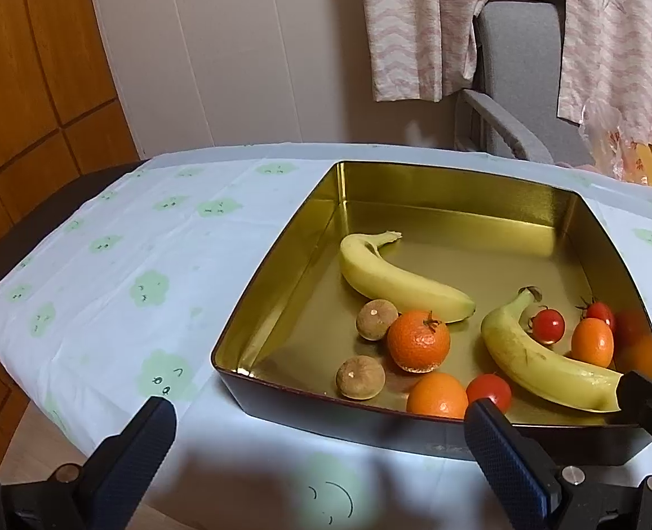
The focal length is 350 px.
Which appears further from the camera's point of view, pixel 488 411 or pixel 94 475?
pixel 488 411

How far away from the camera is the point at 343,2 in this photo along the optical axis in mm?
964

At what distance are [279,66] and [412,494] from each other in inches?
53.46

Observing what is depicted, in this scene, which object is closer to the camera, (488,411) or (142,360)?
(488,411)

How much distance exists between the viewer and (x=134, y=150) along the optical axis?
1434 millimetres

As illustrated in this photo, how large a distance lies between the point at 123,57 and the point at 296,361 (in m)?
1.62

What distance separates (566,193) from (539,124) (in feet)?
2.49

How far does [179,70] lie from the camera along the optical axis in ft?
3.91

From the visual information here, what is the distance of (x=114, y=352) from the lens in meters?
0.26

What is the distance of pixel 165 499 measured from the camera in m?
0.16

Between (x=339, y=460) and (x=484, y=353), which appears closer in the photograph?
(x=339, y=460)

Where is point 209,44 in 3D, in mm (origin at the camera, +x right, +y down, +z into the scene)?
(-450, -889, 1116)

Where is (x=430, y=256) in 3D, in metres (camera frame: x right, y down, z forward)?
(0.096, -0.009, 0.309)

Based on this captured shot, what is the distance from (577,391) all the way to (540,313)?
0.07 m

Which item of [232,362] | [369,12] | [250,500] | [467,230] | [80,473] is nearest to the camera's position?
[80,473]

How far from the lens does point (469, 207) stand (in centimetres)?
35.7

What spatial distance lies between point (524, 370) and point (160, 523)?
0.88 m

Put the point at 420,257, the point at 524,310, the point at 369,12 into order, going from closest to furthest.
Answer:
1. the point at 524,310
2. the point at 420,257
3. the point at 369,12

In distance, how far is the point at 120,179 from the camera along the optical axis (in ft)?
2.21

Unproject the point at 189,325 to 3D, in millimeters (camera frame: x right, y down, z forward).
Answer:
(-116, 50, 276)

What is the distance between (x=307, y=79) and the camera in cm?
117.8

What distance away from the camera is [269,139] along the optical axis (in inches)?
53.76

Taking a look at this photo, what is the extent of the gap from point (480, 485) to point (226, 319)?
0.23 meters
